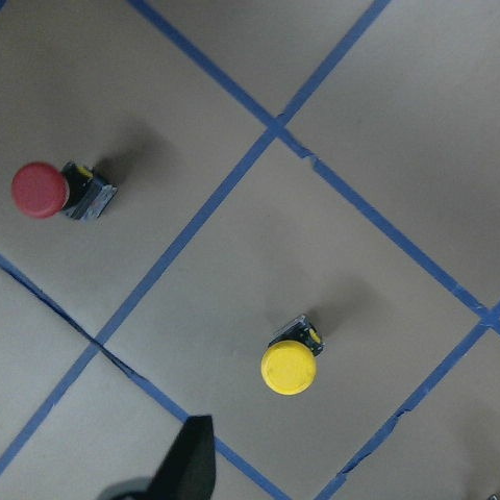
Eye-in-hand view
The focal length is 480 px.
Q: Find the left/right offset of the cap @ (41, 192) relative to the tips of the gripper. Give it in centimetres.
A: 21 centimetres left.
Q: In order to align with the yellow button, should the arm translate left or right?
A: Left.
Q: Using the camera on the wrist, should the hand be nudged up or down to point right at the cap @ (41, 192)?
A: Up.
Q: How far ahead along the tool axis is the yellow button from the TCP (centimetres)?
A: Approx. 18 centimetres.
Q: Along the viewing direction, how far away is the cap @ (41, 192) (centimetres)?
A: Approx. 33 centimetres.
